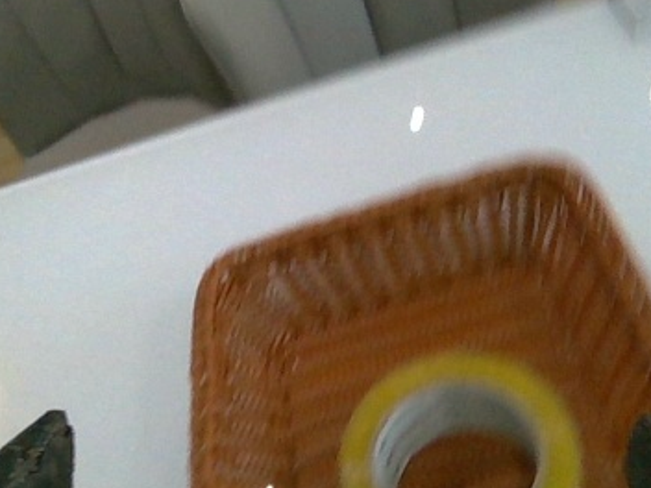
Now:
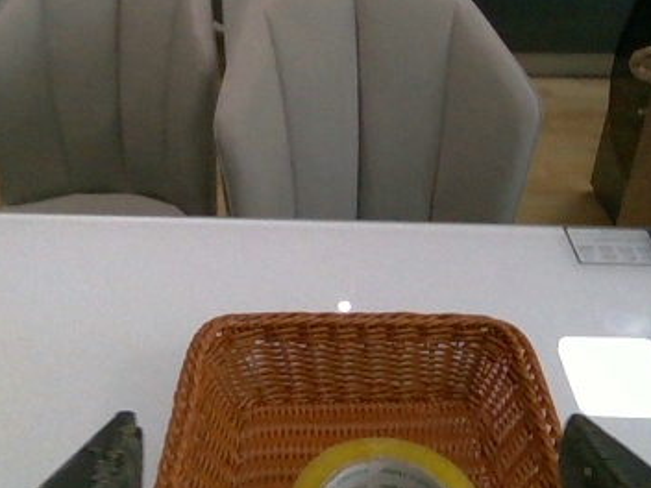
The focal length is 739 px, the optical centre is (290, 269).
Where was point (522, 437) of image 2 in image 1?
[602, 302]
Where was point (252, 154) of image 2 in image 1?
[236, 24]
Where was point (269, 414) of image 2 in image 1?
[309, 347]
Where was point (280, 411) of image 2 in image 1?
[320, 339]
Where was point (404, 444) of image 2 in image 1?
[458, 358]
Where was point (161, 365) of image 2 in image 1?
[188, 315]
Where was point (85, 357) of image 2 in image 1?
[110, 330]
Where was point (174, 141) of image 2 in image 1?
[163, 32]
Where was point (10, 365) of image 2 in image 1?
[39, 361]
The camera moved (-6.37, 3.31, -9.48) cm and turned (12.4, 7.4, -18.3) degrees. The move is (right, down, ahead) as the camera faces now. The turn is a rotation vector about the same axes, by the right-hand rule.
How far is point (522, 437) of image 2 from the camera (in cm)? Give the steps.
In image 1: (602, 302)
Lens distortion: small
With the camera's turn undone = (602, 302) rotated by (-12.4, -7.4, 18.3) degrees = (456, 542)
Shift in y = 542 - 437 = 105 px
Pixels from centre = 542 - 269 = 273 px
Depth = (focal length * move down - pixels from centre * move ahead) / shift = (739 * 3.31 - 273 * (-9.48)) / 105 = (2446.09 - (-2588.04)) / 105 = 5034.13 / 105 = 47.9 cm
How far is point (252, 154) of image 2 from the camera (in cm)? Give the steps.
In image 1: (236, 24)
Lens distortion: small
With the camera's turn undone = (236, 24) rotated by (-12.4, -7.4, 18.3) degrees = (197, 169)
Shift in x = 197 - 252 = -55 px
Pixels from centre = 197 - 290 = -93 px
Depth = (focal length * move right - pixels from centre * move ahead) / shift = (739 * (-6.37) - (-93) * (-9.48)) / (-55) = (-4707.43 - 881.64) / (-55) = -5589.07 / (-55) = 101.6 cm
